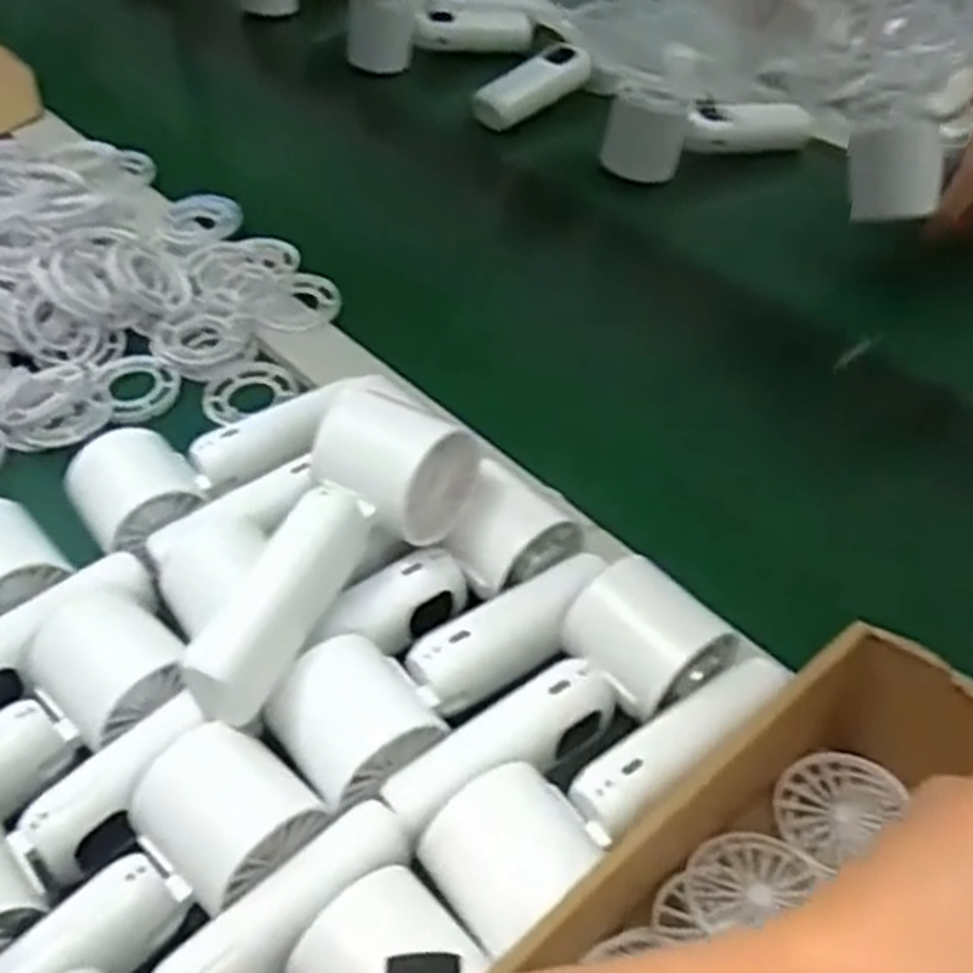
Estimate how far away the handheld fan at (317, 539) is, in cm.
42.6
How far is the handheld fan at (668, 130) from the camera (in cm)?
76.3
